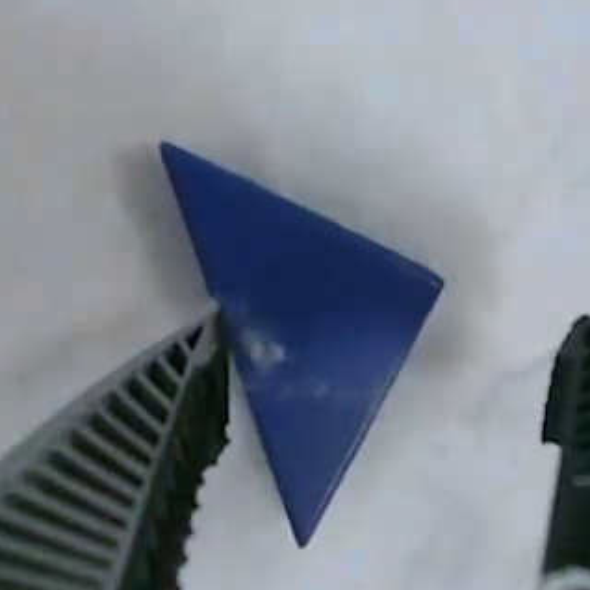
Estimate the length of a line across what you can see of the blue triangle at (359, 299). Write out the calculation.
Physical size ≈ 3.1 cm
Edges: (230, 345), (435, 273)
Size in the image = √((435 − 230)² + (345 − 273)²) = 217 px
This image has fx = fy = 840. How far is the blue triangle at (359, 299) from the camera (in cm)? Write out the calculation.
Depth = focal length × physical size / size in the image = 840 × 3.1 / 217 = 12.0 cm
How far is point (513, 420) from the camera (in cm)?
13.2
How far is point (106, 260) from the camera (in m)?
0.125
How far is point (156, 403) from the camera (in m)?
0.103
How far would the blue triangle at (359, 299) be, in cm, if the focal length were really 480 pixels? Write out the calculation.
Depth = focal length × physical size / size in the image = 480 × 3.1 / 217 = 6.9 cm
